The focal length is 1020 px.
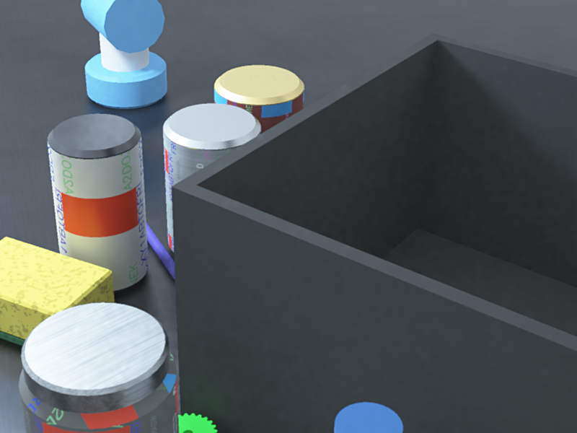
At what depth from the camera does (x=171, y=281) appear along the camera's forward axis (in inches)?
30.89

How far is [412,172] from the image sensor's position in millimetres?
809

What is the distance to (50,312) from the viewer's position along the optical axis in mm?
684

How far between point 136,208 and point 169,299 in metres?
0.074

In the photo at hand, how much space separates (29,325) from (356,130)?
0.858 ft

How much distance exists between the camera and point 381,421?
451 millimetres

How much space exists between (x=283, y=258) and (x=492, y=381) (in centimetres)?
12.6

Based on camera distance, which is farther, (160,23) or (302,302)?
(160,23)

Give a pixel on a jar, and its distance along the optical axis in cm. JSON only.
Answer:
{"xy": [99, 373], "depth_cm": 48.8}

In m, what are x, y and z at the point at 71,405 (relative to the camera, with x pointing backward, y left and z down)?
(-0.482, 0.103, 0.089)

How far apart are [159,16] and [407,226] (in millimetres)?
354

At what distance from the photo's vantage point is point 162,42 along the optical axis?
1.198 m

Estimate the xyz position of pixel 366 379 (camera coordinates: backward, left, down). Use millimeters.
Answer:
(-540, -41, 86)

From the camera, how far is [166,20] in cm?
126.1

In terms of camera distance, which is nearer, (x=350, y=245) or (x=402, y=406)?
(x=402, y=406)

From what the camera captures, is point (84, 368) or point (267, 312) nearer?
point (84, 368)

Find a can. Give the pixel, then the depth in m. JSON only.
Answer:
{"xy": [100, 195], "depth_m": 0.720}

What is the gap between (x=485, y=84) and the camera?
2.488 feet

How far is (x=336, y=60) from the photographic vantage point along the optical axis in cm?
116.6

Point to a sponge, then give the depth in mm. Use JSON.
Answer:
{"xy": [44, 286], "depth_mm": 707}
